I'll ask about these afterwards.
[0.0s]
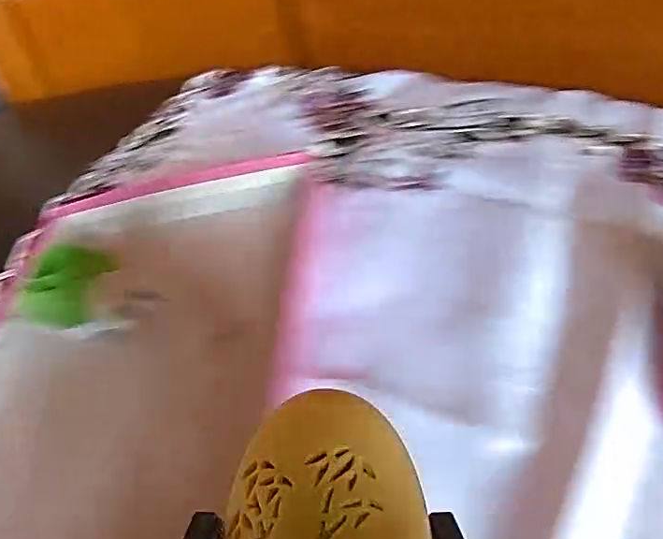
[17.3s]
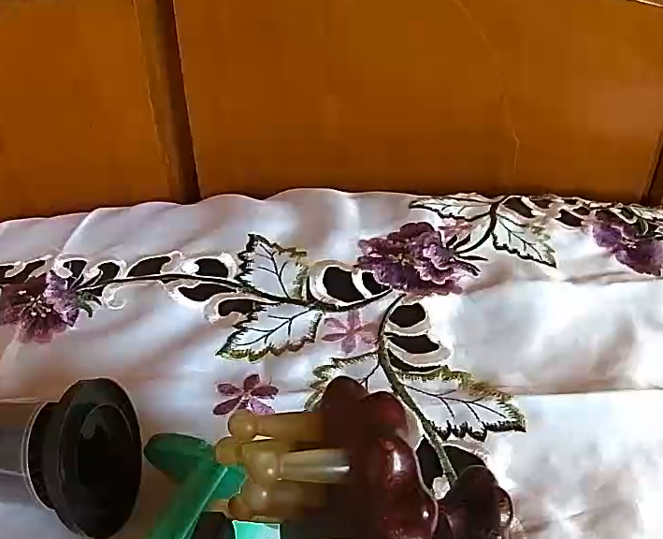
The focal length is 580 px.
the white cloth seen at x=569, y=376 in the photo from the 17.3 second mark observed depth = 0.246 m.
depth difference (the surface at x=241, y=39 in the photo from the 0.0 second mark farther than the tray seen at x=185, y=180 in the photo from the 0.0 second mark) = 0.193 m.
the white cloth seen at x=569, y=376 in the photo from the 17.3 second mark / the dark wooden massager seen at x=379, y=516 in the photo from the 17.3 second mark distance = 0.183 m.
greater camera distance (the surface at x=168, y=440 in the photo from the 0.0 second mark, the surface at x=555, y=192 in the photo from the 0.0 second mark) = The surface at x=555, y=192 in the photo from the 0.0 second mark.
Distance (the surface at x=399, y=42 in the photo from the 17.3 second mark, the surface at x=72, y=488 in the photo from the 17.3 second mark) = 0.320 m.
